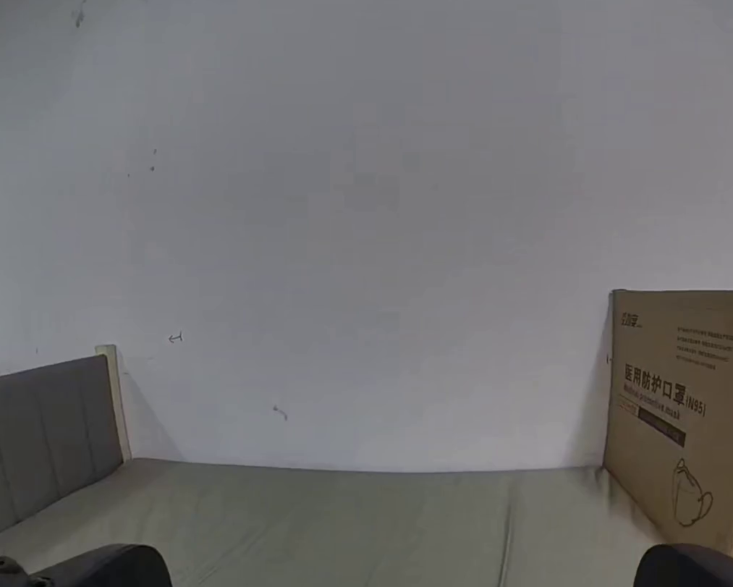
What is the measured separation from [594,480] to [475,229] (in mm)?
726

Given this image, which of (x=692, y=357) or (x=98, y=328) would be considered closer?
(x=692, y=357)

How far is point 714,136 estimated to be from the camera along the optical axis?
35.54 inches

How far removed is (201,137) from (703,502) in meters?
1.536

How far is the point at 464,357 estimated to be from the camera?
104.3cm

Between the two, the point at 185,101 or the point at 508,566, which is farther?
the point at 185,101

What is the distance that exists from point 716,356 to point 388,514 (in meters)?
0.730

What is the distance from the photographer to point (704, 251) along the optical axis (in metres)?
0.923

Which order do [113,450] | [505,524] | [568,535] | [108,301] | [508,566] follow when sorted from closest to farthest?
[508,566] → [568,535] → [505,524] → [113,450] → [108,301]

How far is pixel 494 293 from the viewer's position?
1033mm

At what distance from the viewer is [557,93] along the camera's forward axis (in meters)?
1.000

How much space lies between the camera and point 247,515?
0.811 m

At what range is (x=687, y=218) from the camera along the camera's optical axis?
93.4cm

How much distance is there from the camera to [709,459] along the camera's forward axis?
19.37 inches

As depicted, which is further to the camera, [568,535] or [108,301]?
[108,301]

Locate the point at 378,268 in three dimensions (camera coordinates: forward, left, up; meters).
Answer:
(1.081, -0.030, 0.067)

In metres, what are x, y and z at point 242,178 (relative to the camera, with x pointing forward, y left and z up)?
(1.143, 0.358, 0.339)

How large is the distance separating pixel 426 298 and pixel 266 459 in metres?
0.656

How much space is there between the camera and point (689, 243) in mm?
933

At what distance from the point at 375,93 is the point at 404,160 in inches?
8.70

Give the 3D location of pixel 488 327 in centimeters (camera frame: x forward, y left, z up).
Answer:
(103.4, -31.8, -8.4)

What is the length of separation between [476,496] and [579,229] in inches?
29.15

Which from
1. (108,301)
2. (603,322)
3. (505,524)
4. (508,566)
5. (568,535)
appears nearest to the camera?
(508,566)
